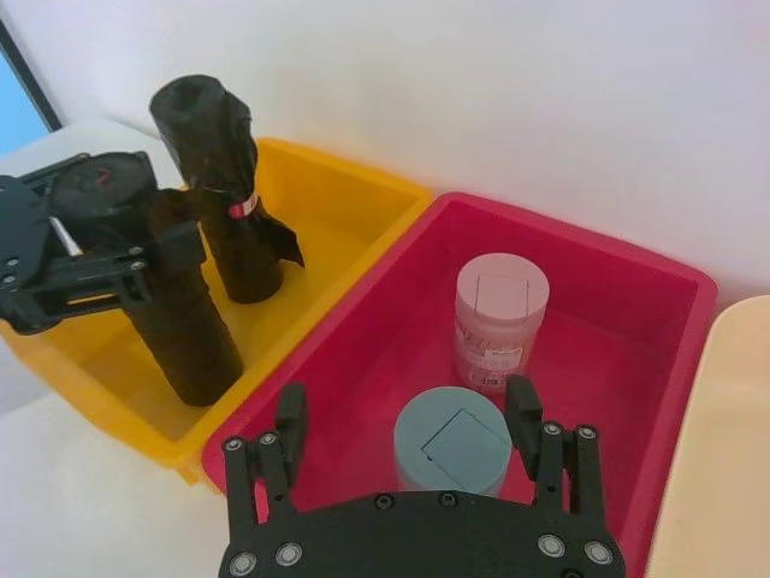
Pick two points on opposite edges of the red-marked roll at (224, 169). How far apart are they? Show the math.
True size ≈ 16.2 cm
Edge pixels: (185, 76), (276, 291)
Size in the image = √((276 - 185)² + (291 - 76)²) = 233 px
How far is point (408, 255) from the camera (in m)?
0.308
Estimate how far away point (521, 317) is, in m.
0.244
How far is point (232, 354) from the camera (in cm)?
30.1
